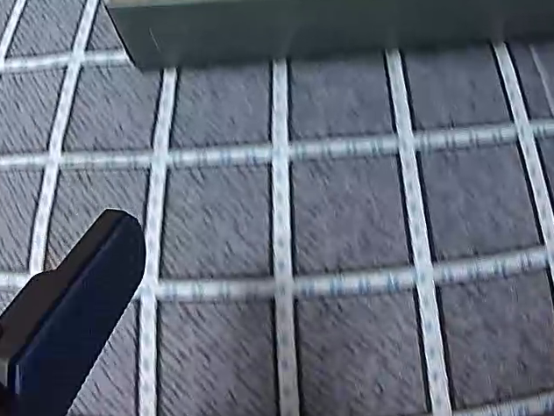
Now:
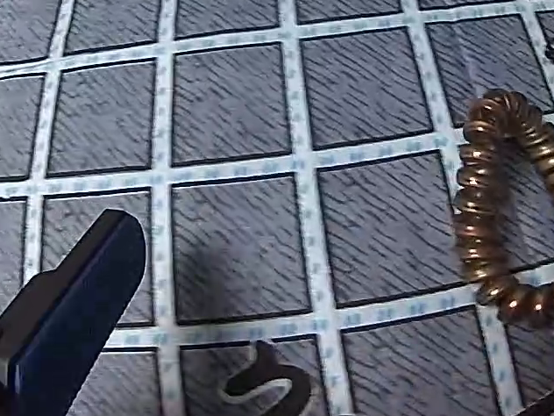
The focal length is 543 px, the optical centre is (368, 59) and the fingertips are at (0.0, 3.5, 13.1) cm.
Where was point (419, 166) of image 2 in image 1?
[530, 280]
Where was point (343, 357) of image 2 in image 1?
out of view
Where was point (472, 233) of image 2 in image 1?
out of view
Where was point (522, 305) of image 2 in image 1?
out of view
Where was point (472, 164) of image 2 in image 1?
out of view
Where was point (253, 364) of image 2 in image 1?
out of view
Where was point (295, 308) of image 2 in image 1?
[415, 412]
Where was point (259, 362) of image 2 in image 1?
out of view
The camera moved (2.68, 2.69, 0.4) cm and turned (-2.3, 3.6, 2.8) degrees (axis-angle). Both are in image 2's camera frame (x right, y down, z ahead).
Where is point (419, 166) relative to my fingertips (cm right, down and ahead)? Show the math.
Match in image 1: (530, 280)
Lens distortion: too large to triangulate
Estimated depth ~ 14.4 cm
Right of the camera = (x - centre x) * depth / focal length = (419 - 368) * 14.4 / 543 = 1.4 cm
Down from the camera = (y - centre y) * depth / focal length = (166 - 59) * 14.4 / 543 = 2.8 cm
Offset = (right, down, depth) - fingertips = (1.4, 2.8, 14.4) - (0.0, 3.5, 13.1) = (1.4, -0.7, 1.3) cm
Between the fingers? maybe
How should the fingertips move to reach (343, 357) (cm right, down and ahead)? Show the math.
Match in image 1: out of view, so can't triangulate
Estimated depth ~ 11.4 cm
Right of the camera ~ -0.6 cm
Down from the camera ~ 7.0 cm
Offset = (right, down, depth) - fingertips = (-0.6, 7.0, 11.4) - (0.0, 3.5, 13.1) = (-0.6, 3.5, -1.7) cm
Between the fingers? no
